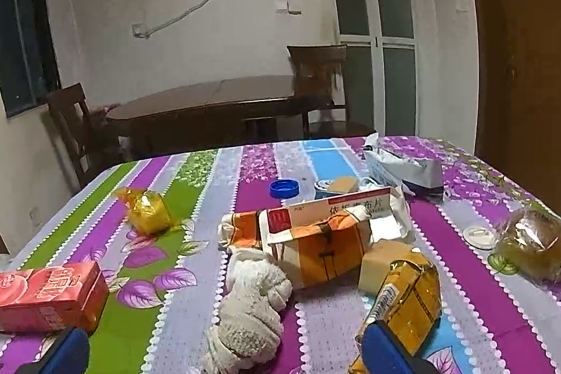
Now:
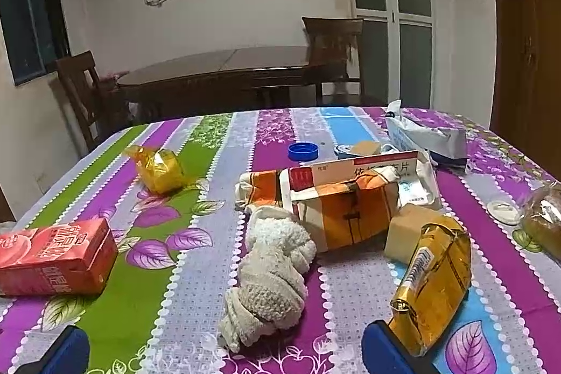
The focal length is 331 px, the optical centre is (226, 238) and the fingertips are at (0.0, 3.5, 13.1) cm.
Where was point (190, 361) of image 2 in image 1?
out of view
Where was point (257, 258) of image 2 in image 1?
[234, 299]
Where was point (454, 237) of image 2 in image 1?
[420, 271]
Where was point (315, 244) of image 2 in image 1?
[291, 282]
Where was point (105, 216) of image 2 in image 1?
[97, 257]
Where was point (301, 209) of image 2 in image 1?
[279, 249]
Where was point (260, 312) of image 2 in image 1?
[238, 349]
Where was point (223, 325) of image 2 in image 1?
[206, 361]
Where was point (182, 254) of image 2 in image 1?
[168, 294]
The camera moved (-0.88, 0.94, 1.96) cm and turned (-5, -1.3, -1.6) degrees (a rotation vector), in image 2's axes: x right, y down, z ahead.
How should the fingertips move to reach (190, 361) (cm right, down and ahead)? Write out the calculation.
Match in image 1: out of view, so can't triangulate
Depth by eye ≈ 18.8 cm
Right of the camera ≈ -2.2 cm
Down from the camera ≈ 7.4 cm
Offset = (right, down, depth) - fingertips = (-2.2, 7.4, 18.8) - (0.0, 3.5, 13.1) = (-2.2, 3.9, 5.7) cm
Between the fingers? no
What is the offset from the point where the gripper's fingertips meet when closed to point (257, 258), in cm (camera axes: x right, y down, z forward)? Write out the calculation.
Match in image 1: (234, 299)
Lens distortion: small
Without the rotation = (234, 299) rotated by (5, 1.3, 1.6) degrees = (240, 270)
Parallax in x = 240 - 257 = -17 px
Pixels from centre = 240 - 226 = 14 px
Depth = (focal length × move right - pixels from centre × move ahead) / parallax = (331 × (-0.88) - 14 × 1.96) / (-17) = (-291.28 - 27.44) / (-17) = -318.72 / (-17) = 18.7 cm
Right of the camera = (x - centre x) × depth / focal length = (257 - 226) × 18.7 / 331 = 1.8 cm
Down from the camera = (y - centre y) × depth / focal length = (258 - 238) × 18.7 / 331 = 1.1 cm
Offset = (right, down, depth) - fingertips = (1.8, 1.1, 18.7) - (0.0, 3.5, 13.1) = (1.8, -2.4, 5.6) cm
Between the fingers? no
